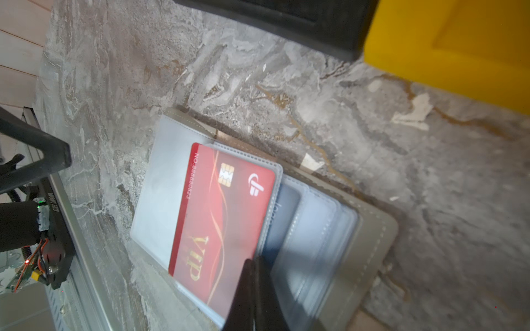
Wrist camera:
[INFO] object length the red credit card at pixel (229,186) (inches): 3
